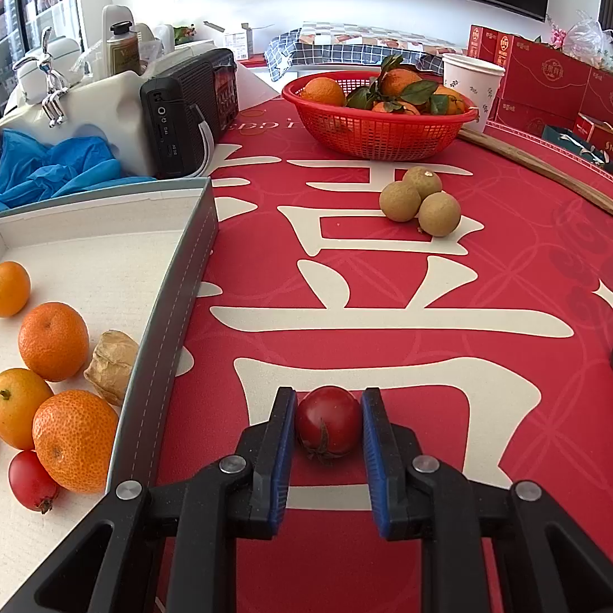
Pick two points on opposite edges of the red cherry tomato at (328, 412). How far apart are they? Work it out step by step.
True span: about 2.5 cm
Endpoints: (328, 385), (328, 458)
Span in the image = 458 - 385 = 73 px
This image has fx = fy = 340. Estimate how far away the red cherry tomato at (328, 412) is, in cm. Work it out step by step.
Distance = focal length * true span / span in the image = 340 * 2.5 / 73 = 11.6 cm
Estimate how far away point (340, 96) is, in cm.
23.5
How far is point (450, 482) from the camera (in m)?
0.071
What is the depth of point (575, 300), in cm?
16.5
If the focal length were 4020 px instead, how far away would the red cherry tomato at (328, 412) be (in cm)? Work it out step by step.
Distance = focal length * true span / span in the image = 4020 * 2.5 / 73 = 137.7 cm
